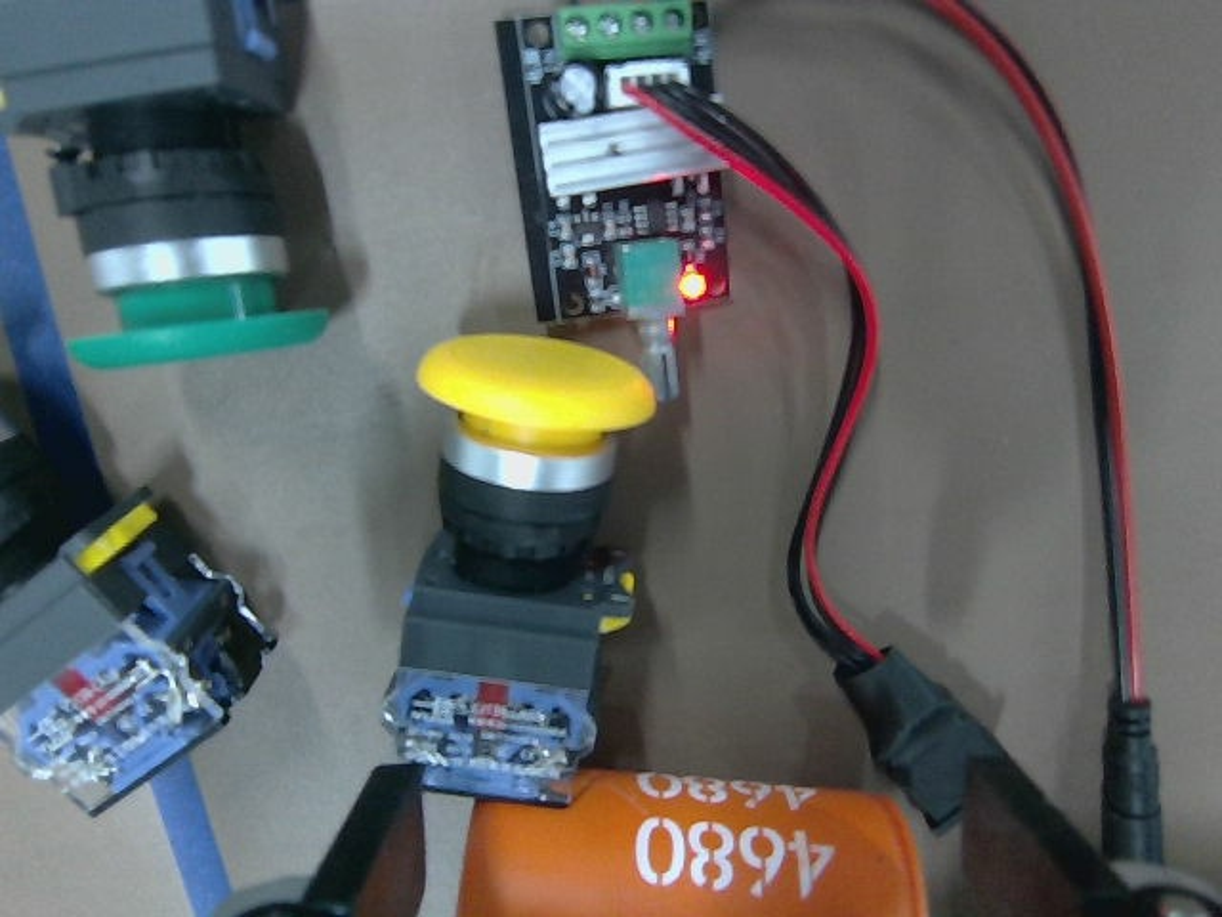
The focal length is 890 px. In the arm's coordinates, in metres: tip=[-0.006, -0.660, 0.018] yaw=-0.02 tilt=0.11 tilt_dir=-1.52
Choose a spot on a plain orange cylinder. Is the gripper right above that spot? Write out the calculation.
Plain orange cylinder: at (646, 845)
Spot straight below the gripper: (675, 712)
Offset right in the image ≈ -0.007 m
Offset up in the image ≈ -0.007 m
Image right, in the arm's axes = (cos(yaw), sin(yaw)) = (cos(-0.02), sin(-0.02)) = (1.000, -0.020)
Image up, in the arm's axes = (-sin(yaw), cos(yaw)) = (0.020, 1.000)
Move = offset right × image right + offset up × image up = -0.007 × (1.000, -0.020) + (-0.007) × (0.020, 1.000) = (-0.007, -0.007) m
Target = tip + move = (-0.006, -0.660) + (-0.007, -0.007) = (-0.013, -0.667) m
Length of the move = √((-0.007)² + (-0.007)²) = 0.010 m
Lined up (within 0.02 m)? 0.010 < 0.02, so yes
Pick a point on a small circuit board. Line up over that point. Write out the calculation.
Small circuit board: at (613, 180)
Spot straight below the gripper: (675, 712)
Offset right in the image ≈ -0.009 m
Offset up in the image ≈ 0.105 m
Image right, in the arm's axes = (cos(yaw), sin(yaw)) = (cos(-0.02), sin(-0.02)) = (1.000, -0.020)
Image up, in the arm's axes = (-sin(yaw), cos(yaw)) = (0.020, 1.000)
Move = offset right × image right + offset up × image up = -0.009 × (1.000, -0.020) + 0.105 × (0.020, 1.000) = (-0.007, 0.105) m
Target = tip + move = (-0.006, -0.660) + (-0.007, 0.105) = (-0.013, -0.555) m
Length of the move = √((-0.007)² + 0.105²) = 0.105 m
Lined up to begin with (within 0.02 m)? 0.105 ≥ 0.02, so no
